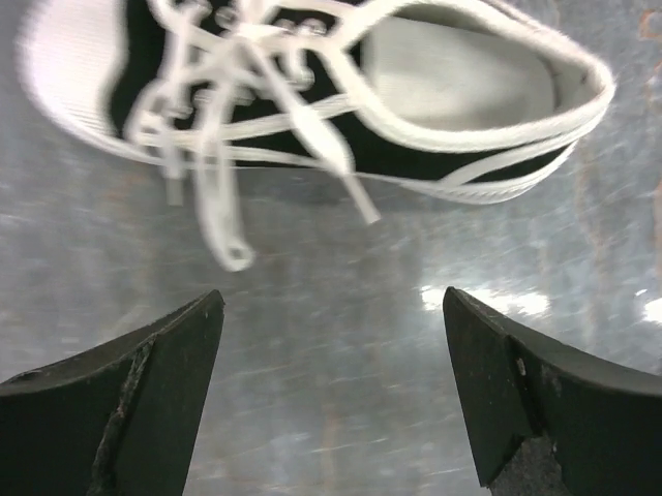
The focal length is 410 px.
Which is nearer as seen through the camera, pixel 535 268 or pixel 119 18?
pixel 119 18

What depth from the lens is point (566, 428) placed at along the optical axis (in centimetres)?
7.1

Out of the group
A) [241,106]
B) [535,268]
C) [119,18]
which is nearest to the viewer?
[241,106]

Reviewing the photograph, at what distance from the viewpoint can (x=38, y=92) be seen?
0.177 metres

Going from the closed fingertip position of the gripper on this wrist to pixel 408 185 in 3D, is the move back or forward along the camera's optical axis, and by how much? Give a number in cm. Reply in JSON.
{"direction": "forward", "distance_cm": 3.5}

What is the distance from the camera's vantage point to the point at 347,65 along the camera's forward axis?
0.425ft

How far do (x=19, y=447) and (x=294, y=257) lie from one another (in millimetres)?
167

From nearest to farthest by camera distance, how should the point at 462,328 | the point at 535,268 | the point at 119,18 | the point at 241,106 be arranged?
the point at 462,328 → the point at 241,106 → the point at 119,18 → the point at 535,268

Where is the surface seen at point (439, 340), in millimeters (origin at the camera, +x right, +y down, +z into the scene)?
(56, 50, 223)

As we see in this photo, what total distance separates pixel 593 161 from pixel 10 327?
1.099 feet

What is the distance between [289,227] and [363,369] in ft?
0.292

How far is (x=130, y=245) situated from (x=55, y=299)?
5.6 cm

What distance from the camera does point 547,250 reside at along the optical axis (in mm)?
215

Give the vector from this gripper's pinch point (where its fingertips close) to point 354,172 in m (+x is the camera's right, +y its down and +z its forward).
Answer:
(0.008, -0.050, 0.013)

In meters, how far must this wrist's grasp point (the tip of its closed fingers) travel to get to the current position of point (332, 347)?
0.085

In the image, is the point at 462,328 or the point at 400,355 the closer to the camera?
the point at 462,328

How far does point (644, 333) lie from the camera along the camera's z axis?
0.717ft

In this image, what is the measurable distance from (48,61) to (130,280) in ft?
0.368

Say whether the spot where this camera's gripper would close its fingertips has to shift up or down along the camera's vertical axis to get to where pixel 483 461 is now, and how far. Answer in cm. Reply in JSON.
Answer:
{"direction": "down", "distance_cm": 3.9}

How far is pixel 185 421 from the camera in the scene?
11.3 cm

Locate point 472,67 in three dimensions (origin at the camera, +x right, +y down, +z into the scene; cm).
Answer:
(5.7, -7.7, 17.0)

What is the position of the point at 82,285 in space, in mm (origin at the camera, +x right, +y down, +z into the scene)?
(-144, 20, 227)

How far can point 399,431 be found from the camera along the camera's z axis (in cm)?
23.0

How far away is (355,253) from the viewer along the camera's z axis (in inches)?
8.63

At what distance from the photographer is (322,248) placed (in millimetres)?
220

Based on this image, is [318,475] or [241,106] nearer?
[241,106]

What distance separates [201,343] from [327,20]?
0.115 m
